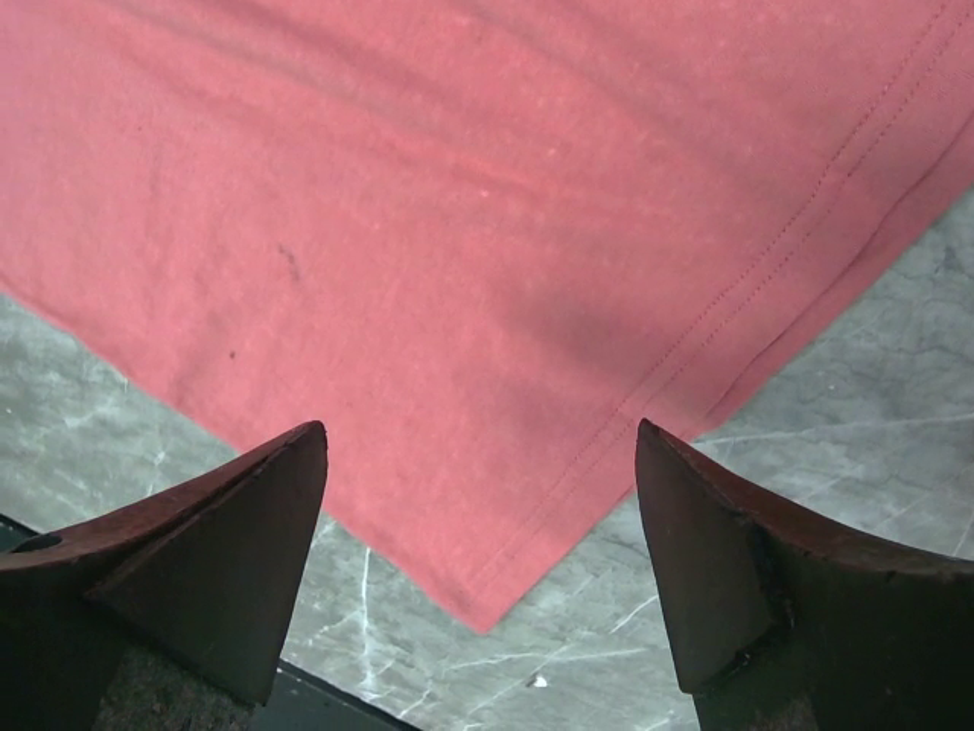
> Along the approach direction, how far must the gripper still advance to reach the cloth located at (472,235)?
0.077 m
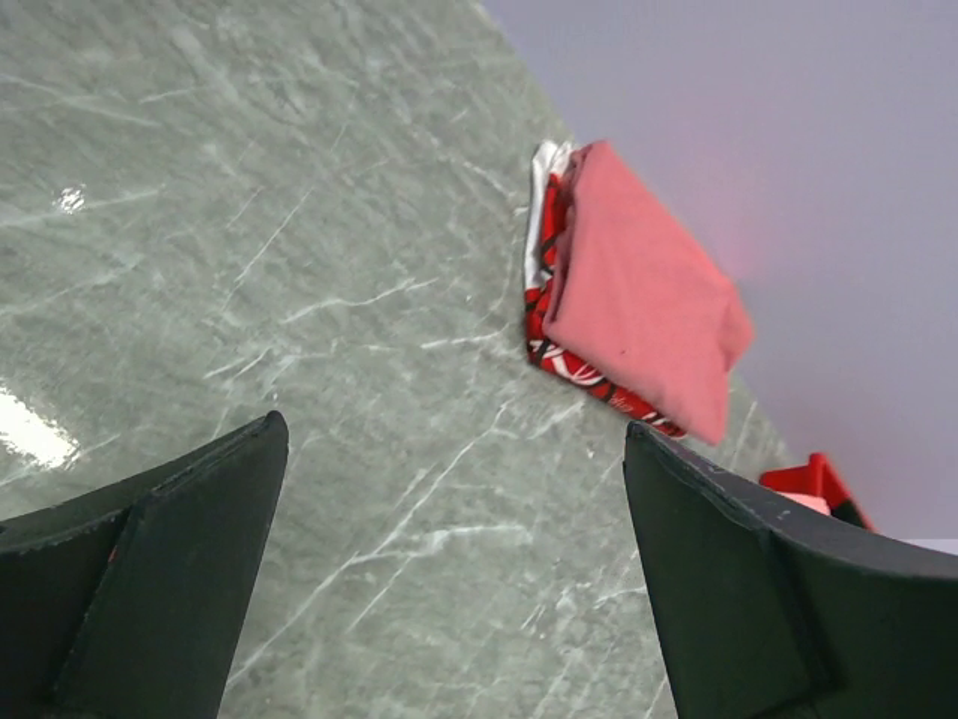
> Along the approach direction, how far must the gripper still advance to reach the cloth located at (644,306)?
0.291 m
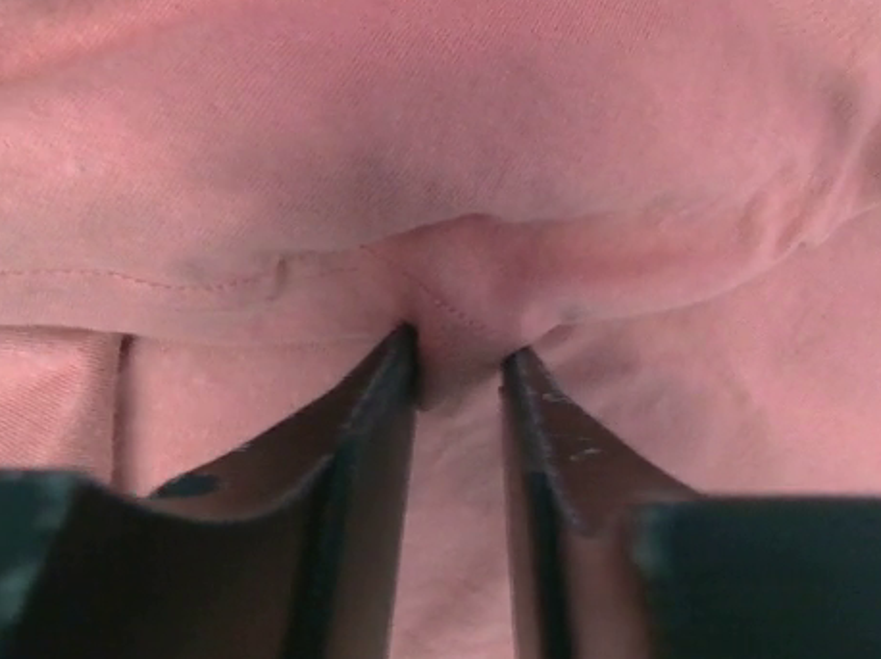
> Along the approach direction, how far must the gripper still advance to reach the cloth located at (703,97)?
0.030 m
